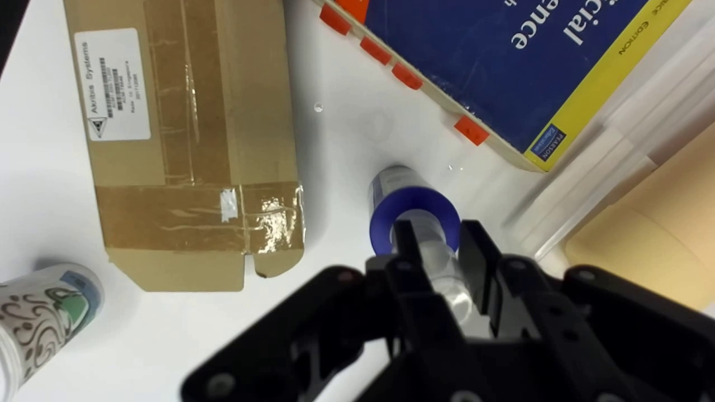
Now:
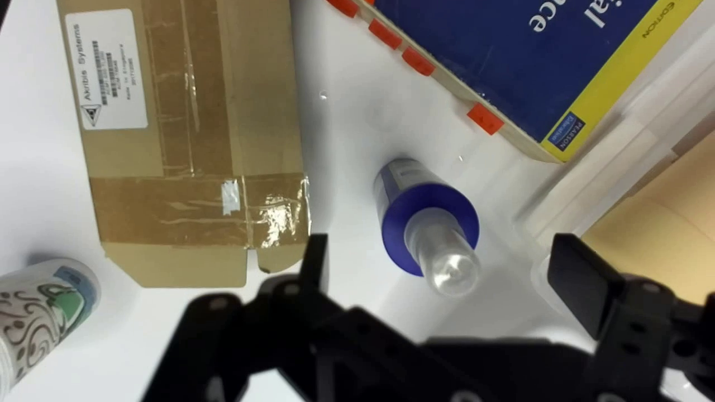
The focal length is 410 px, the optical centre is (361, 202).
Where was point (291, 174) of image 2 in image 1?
[287, 183]
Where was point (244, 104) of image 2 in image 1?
[242, 117]
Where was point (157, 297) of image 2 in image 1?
[158, 301]
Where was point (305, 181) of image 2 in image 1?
[299, 189]
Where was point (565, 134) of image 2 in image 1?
[546, 145]
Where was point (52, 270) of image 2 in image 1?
[58, 274]
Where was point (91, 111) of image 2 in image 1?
[98, 124]
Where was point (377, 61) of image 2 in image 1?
[369, 76]
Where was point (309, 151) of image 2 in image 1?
[305, 161]
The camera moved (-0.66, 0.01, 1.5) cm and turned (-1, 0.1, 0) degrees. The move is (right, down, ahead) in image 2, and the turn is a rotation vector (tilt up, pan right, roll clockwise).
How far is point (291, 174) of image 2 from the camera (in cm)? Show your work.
In image 1: (287, 183)
Lens distortion: small
Without the rotation = (287, 183) rotated by (1, -0.1, 0) degrees = (286, 176)
Parallax in x = 286 − 291 = -5 px, too small to triangulate
Estimated depth ≈ 28.2 cm
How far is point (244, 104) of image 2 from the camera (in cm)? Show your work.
In image 1: (242, 117)
Lens distortion: small
Without the rotation = (242, 117) rotated by (1, -0.1, 0) degrees = (241, 109)
Parallax in y = 109 − 104 = 5 px, too small to triangulate
Estimated depth ≈ 26.9 cm
